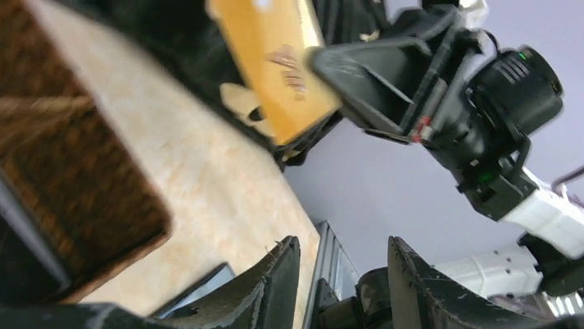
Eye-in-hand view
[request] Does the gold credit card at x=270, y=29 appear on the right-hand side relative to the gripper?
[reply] nope
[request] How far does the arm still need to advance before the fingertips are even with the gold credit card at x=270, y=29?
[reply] 10.7 cm
